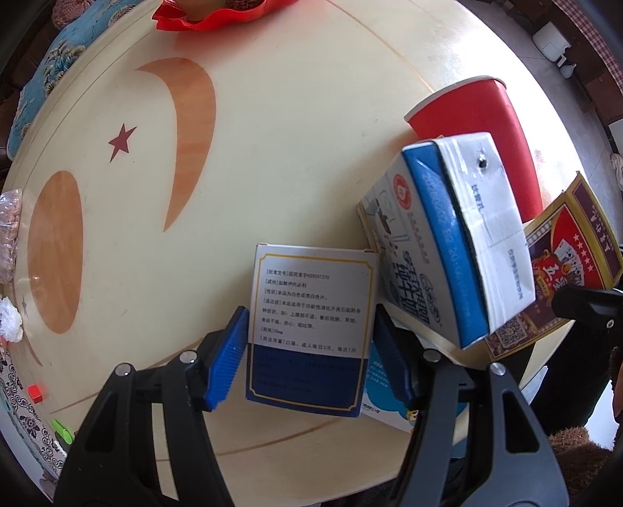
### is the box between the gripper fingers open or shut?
it looks shut.

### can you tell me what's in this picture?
a black two-fingered gripper with blue pads is around a small box on a cream table with moon and star patterns, with other printed boxes and something red nearby.

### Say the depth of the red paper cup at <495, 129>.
8.8 cm.

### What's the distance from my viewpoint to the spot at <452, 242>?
5.9 cm.

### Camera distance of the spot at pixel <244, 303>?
14.5 cm.

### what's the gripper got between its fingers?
a small white and dark blue box with printed text on it is between its fingers.

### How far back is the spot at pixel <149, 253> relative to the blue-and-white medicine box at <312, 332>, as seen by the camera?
3.9 cm.

